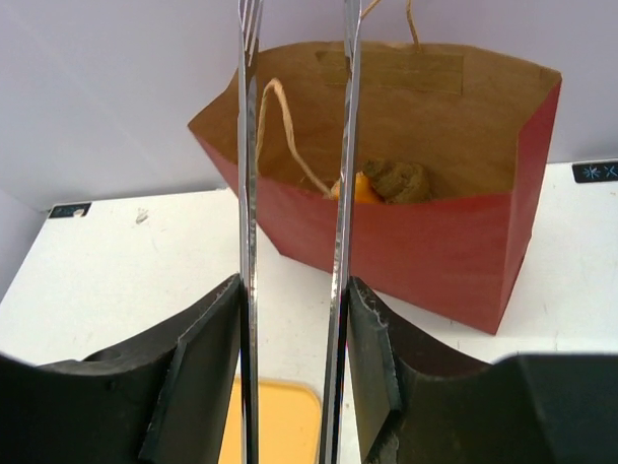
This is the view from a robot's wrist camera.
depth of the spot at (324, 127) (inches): 20
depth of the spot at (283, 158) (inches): 21
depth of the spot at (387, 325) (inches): 4
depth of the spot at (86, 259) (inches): 30
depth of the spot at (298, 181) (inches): 23
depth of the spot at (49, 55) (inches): 21
